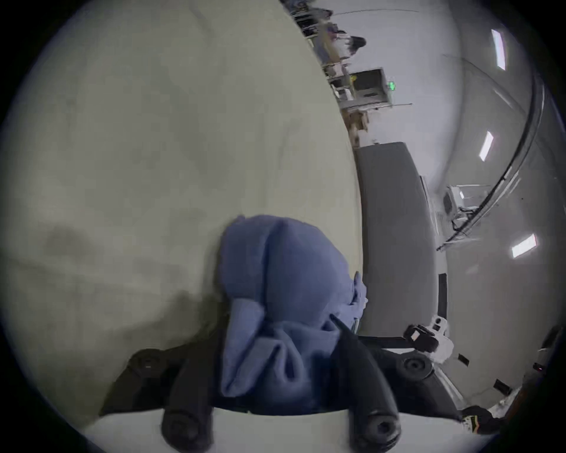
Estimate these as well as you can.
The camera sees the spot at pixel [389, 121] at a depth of 447 centimeters.
